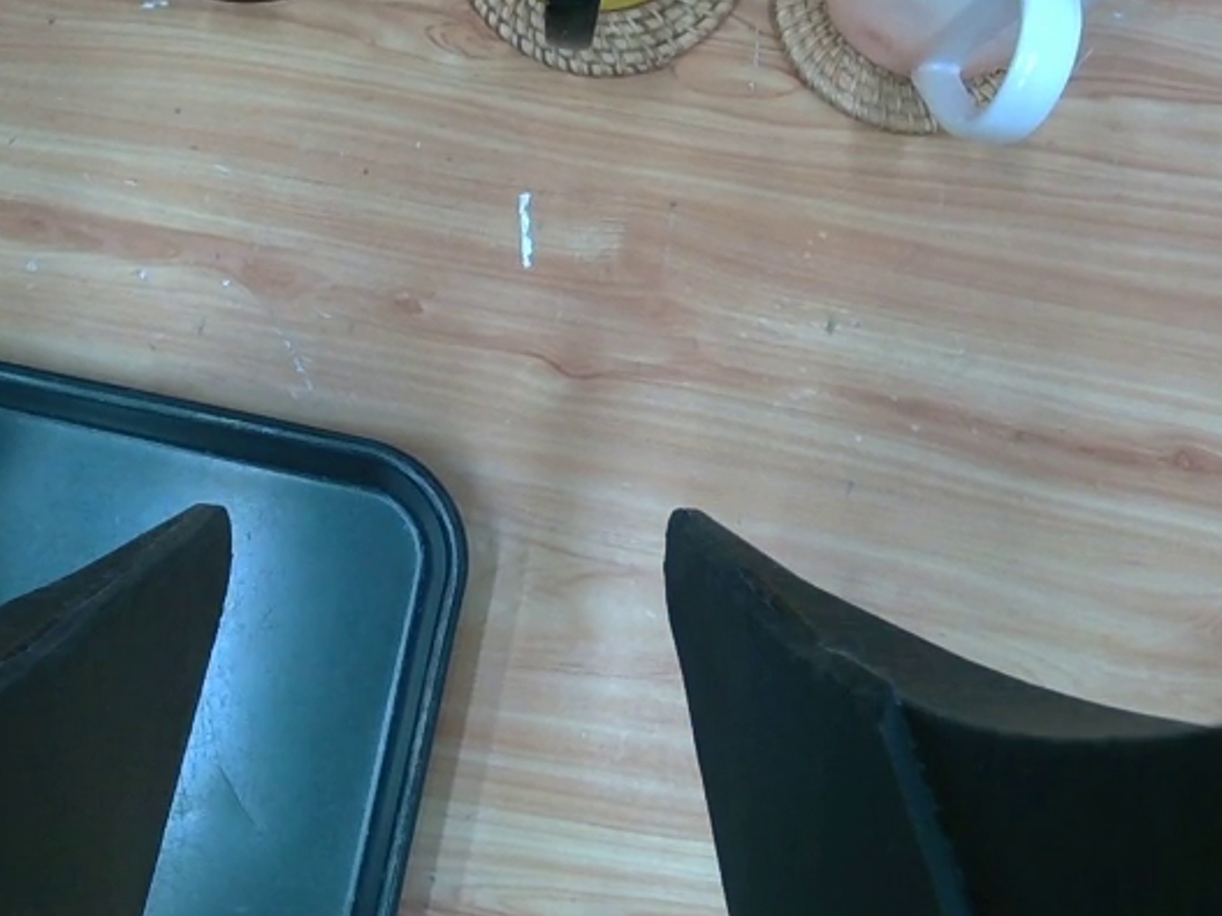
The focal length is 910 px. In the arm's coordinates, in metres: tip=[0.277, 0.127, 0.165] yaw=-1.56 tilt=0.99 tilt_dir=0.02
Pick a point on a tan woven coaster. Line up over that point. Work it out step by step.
Tan woven coaster: at (636, 38)
Spot straight below the gripper: (471, 530)
Gap right in the picture ≈ 0.057 m
Gap up in the picture ≈ 0.167 m
Picture right, in the arm's axes = (cos(yaw), sin(yaw)) = (cos(-1.56), sin(-1.56)) = (0.011, -1.000)
Picture up, in the arm's axes = (-sin(yaw), cos(yaw)) = (1.000, 0.011)
Move = gap right × picture right + gap up × picture up = 0.057 × (0.011, -1.000) + 0.167 × (1.000, 0.011) = (0.168, -0.055) m
New position = tip + move = (0.277, 0.127) + (0.168, -0.055) = (0.445, 0.072) m
Length of the move = √(0.168² + (-0.055)²) = 0.177 m
Lined up already (within 0.02 m)? 0.177 ≥ 0.02, so no
